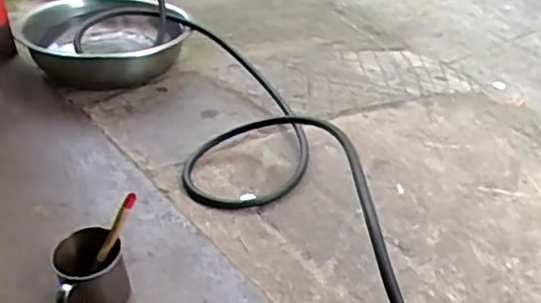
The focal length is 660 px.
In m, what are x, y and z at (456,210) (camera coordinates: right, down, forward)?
(0.316, 0.100, 1.120)

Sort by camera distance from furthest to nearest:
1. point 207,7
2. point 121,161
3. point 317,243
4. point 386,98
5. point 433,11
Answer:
1. point 433,11
2. point 207,7
3. point 386,98
4. point 121,161
5. point 317,243

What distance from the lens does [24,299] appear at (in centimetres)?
87.3

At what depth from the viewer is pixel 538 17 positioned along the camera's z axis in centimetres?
207.0

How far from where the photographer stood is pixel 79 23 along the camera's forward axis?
146.0cm

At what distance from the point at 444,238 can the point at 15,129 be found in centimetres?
75.5

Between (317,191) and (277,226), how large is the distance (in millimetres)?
114

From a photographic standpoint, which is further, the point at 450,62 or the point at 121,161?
the point at 450,62

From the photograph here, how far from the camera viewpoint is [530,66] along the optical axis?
1.84m

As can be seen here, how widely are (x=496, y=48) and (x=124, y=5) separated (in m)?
1.08

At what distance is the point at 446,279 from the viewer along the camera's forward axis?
0.95 metres

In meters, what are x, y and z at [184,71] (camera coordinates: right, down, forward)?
(-0.188, -0.177, 1.448)

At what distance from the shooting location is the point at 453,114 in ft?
4.71

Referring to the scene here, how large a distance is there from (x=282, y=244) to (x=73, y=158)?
408 mm

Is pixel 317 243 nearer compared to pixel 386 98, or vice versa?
pixel 317 243

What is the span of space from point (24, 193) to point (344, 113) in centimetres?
63.3

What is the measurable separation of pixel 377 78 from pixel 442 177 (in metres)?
0.43

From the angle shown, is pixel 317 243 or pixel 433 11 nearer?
pixel 317 243

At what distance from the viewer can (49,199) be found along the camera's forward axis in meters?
1.07

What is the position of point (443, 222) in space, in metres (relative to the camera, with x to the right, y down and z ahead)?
(0.283, 0.116, 1.082)

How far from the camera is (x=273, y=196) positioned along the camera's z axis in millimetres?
1088

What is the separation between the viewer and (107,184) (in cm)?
109.8

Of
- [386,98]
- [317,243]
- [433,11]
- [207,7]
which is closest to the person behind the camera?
[317,243]
